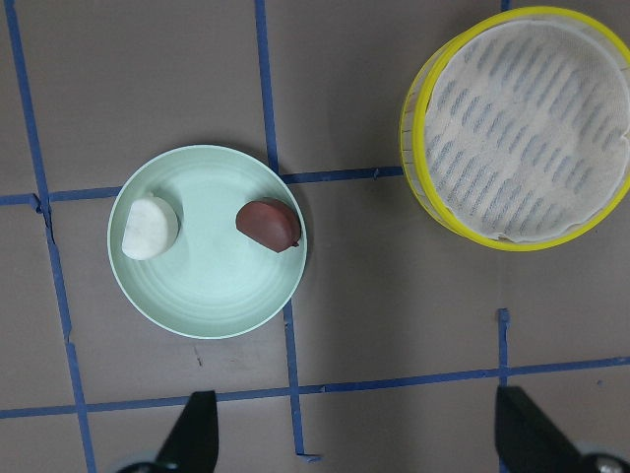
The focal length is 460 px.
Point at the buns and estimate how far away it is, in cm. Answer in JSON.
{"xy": [268, 223], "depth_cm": 44.1}
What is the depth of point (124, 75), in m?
0.456
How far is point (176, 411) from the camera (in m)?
0.519
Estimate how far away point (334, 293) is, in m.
0.502
